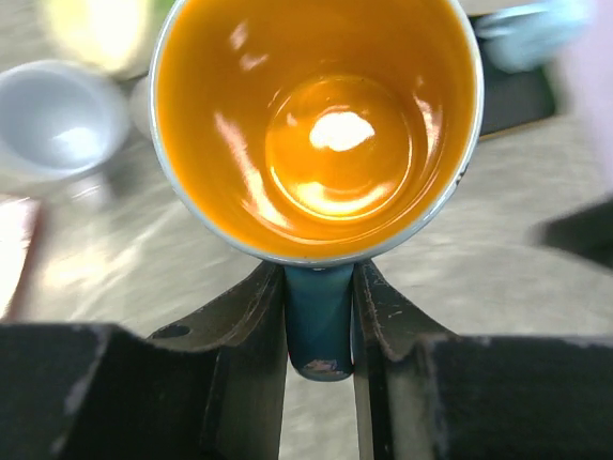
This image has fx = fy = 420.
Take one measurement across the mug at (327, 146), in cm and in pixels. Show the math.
Physical size ≈ 7.8 cm
Opposite edges: (155, 49), (437, 209)
Size in pixels = √((437 − 155)² + (209 − 49)²) = 324 px
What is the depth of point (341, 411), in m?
0.435
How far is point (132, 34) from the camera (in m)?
0.353
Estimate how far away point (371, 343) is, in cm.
6.7
